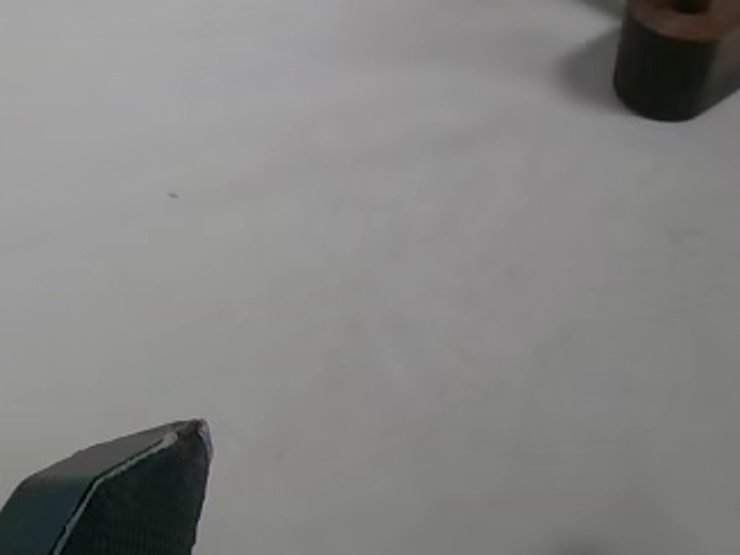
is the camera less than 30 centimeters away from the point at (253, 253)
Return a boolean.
true

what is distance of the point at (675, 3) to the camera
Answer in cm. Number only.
19.4

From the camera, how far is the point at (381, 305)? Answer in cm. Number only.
16.0

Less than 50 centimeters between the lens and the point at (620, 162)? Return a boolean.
true

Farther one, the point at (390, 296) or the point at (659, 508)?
point at (390, 296)

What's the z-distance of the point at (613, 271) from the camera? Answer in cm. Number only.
16.2

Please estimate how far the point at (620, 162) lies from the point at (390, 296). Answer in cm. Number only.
6.0

